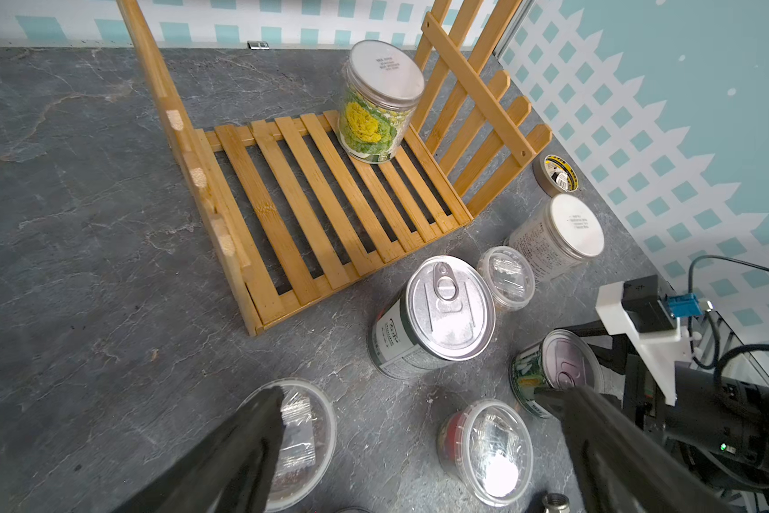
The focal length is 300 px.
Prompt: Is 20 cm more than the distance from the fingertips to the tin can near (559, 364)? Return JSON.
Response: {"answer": false}

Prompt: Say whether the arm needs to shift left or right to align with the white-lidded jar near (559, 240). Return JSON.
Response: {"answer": "right"}

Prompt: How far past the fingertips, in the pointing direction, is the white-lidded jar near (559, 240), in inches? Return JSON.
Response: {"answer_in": 9.8}

